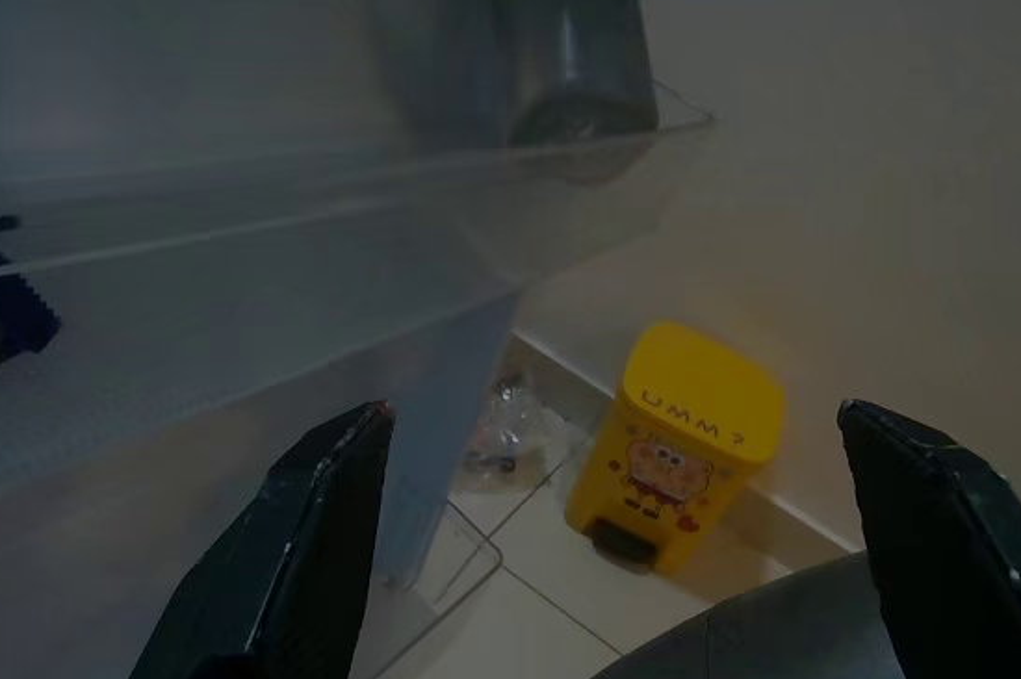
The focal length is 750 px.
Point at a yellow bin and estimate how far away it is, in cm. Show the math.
Location: (689, 448)
Endpoints: (605, 421), (748, 482)
Span in pixels = sqrt((748 - 605)**2 + (482 - 421)**2) = 155 px
Real span ~ 20.3 cm
Depth = focal length * real span / span in pixels = 750 * 20.3 / 155 = 98.2 cm
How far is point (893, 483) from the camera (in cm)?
9.6
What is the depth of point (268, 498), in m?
0.083
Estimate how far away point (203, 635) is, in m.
0.068
